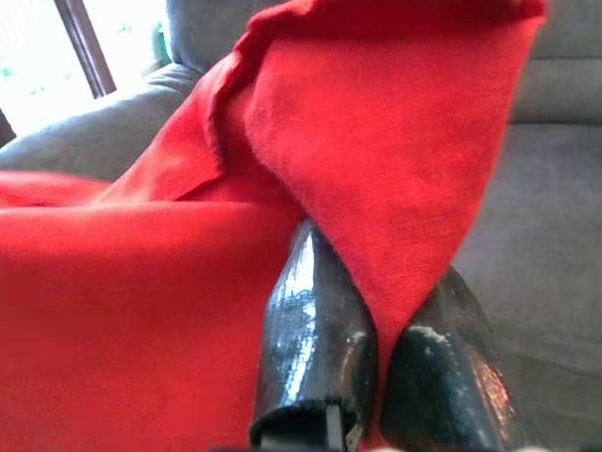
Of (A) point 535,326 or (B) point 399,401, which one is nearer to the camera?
(B) point 399,401

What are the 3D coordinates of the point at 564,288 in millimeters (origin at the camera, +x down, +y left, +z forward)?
(79, -334, 513)

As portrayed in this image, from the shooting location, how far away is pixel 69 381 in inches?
4.66

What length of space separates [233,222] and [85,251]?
1.49 inches

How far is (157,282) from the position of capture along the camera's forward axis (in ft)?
0.318

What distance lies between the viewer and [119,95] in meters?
0.836

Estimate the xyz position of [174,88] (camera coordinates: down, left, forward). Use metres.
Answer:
(-0.319, 0.294, 0.916)

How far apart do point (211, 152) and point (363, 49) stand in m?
0.052

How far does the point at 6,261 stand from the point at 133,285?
3.5 cm

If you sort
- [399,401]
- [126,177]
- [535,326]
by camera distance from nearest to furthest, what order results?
[399,401] → [126,177] → [535,326]

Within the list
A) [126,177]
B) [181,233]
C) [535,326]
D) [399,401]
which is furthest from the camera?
[535,326]

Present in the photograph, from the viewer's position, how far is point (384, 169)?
6.1cm

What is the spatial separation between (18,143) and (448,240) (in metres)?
0.798

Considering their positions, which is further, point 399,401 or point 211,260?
point 211,260

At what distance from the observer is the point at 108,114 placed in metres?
0.772

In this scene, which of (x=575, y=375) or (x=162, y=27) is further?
(x=162, y=27)

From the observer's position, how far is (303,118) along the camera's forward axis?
0.216ft

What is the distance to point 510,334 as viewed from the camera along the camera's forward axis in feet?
1.725

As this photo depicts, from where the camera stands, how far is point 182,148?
0.113 m

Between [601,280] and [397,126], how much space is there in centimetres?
58.0

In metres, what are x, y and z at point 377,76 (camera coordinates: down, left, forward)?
(-0.024, -0.012, 0.063)

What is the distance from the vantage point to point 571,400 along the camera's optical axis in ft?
1.851

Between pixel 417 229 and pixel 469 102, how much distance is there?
0.066ft
